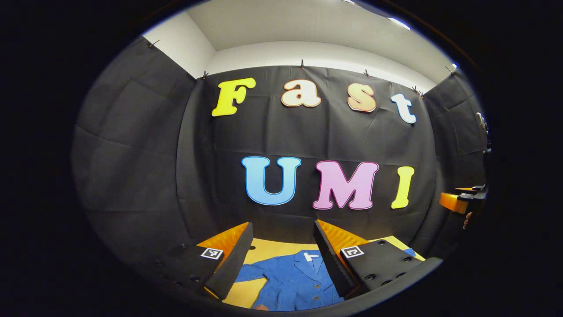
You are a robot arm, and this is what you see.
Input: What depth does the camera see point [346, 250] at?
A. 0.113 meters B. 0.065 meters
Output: B
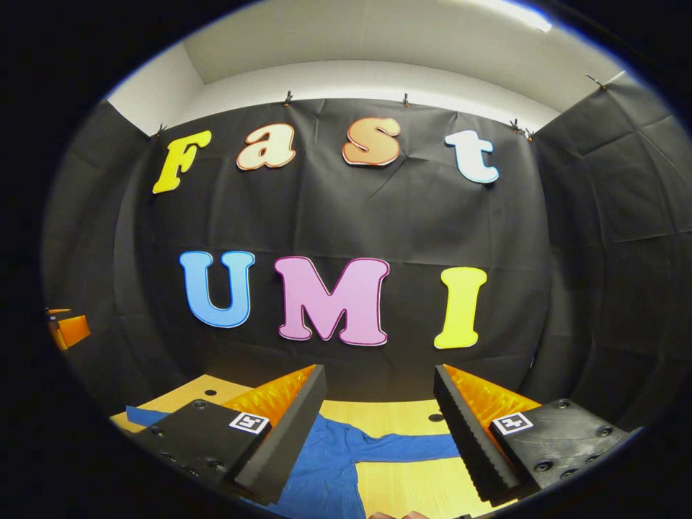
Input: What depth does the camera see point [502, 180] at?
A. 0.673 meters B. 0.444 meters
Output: A
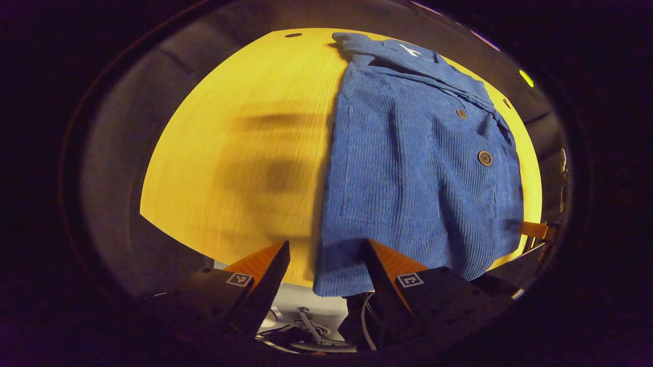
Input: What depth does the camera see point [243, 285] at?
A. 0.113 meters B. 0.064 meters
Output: B
